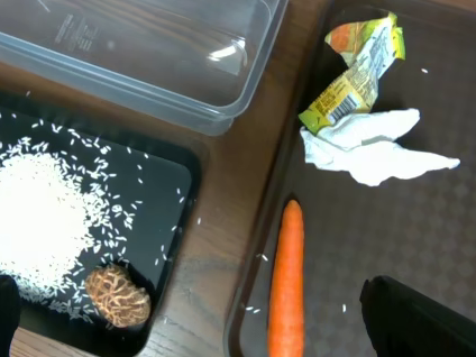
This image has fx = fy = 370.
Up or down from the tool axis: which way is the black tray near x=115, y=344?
Down.

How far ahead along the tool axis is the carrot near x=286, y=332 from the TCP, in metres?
0.14m.

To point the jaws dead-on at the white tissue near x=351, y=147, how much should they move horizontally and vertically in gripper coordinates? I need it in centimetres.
14cm to the right, 6cm down.

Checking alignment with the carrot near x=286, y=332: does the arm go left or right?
Right.

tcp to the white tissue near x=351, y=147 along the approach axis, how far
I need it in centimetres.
23cm.

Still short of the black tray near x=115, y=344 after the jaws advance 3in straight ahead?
Yes.

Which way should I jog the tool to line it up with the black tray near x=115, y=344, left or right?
Left.

